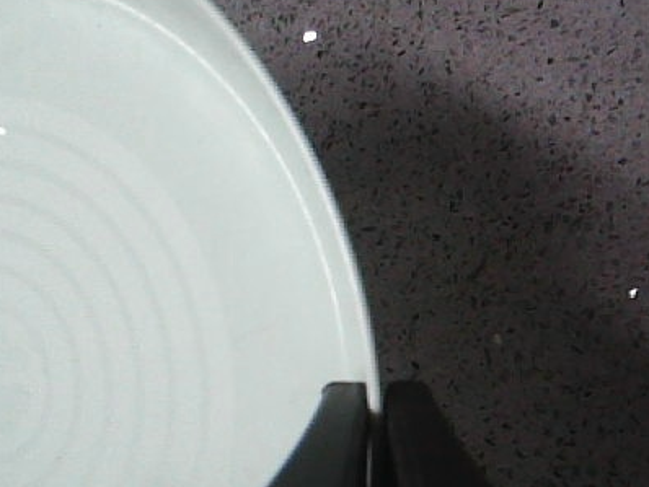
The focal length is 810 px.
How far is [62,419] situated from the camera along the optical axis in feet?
0.501

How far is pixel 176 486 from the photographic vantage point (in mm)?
143

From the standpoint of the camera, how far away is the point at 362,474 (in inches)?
3.55

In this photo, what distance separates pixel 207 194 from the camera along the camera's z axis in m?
0.141

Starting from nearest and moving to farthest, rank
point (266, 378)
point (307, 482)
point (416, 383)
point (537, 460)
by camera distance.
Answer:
point (307, 482) < point (416, 383) < point (266, 378) < point (537, 460)

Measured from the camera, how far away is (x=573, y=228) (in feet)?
0.757

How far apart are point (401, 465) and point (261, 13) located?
0.226 m

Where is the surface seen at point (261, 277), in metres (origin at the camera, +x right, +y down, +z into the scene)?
(-0.011, 0.006, 0.137)

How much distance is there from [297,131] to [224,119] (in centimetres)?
1.6

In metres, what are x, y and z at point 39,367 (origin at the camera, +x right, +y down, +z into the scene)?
(-0.053, 0.023, 0.154)

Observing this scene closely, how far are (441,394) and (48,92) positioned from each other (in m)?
0.141

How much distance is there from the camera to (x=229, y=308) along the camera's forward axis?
0.140 m

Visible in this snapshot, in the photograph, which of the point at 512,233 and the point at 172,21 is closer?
the point at 172,21

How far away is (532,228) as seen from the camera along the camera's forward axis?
0.773ft

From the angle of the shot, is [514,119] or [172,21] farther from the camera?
[514,119]

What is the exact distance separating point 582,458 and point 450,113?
0.364ft

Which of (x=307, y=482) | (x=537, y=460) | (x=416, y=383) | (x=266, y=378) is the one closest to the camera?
(x=307, y=482)

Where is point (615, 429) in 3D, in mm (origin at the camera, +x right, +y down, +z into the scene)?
(80, 51, 217)

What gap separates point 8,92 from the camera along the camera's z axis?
15.6 cm

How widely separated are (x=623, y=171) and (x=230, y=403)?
14.4cm

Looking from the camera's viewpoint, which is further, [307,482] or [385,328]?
[385,328]

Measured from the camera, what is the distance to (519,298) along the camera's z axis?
0.234 m

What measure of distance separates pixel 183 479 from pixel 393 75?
16.1 centimetres
